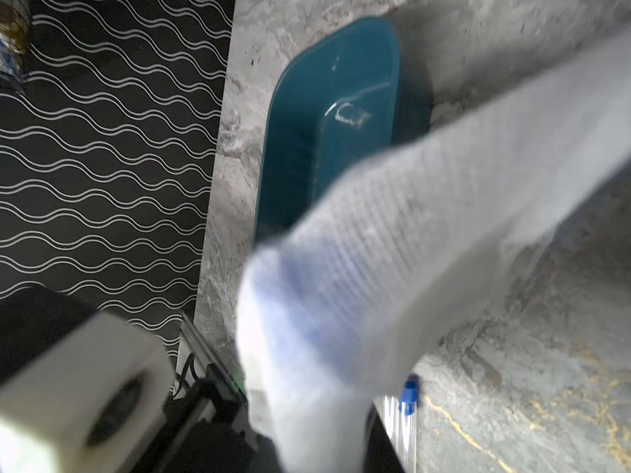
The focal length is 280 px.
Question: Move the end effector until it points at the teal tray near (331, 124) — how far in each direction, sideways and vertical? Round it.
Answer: 0 centimeters left / 6 centimeters up

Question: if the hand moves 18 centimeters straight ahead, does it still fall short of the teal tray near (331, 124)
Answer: yes

